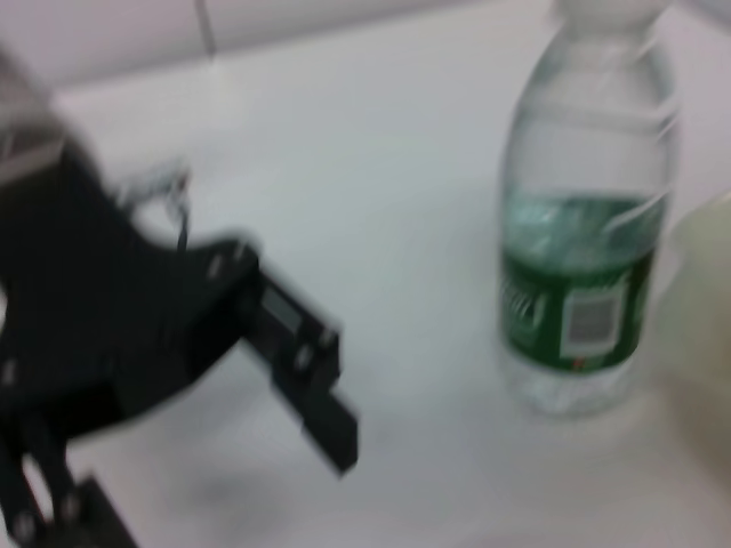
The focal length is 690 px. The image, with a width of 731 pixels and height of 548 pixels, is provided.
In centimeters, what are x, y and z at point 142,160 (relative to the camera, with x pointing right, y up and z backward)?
(-17.3, 8.6, -52.0)

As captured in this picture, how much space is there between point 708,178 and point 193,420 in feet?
1.07

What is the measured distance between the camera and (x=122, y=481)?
306mm

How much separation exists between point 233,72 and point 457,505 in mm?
465

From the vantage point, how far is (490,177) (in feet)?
1.47

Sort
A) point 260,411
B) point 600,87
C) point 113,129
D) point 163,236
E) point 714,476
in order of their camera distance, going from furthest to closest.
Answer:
point 113,129 > point 163,236 > point 260,411 > point 714,476 > point 600,87

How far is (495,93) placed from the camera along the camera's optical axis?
53.3 centimetres

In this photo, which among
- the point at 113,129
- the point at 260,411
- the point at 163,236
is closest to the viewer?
the point at 260,411

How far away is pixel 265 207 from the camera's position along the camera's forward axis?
0.45 metres

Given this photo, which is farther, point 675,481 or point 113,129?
point 113,129

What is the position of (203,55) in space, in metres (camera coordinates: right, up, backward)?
(-0.161, 0.209, -0.661)

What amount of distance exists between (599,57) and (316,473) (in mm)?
195

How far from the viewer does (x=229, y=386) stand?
340mm

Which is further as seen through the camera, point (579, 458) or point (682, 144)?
point (682, 144)

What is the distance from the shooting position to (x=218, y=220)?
449mm

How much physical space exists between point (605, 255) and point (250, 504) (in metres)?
0.17

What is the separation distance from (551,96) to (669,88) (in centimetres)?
32.2

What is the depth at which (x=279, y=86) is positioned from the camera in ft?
1.93

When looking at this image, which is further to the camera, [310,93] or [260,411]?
[310,93]

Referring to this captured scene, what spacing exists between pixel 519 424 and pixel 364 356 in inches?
3.26

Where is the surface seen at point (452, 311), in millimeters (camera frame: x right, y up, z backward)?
(41, -19, -360)

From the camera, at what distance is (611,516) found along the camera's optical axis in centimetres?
26.5

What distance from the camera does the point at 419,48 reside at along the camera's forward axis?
23.97 inches
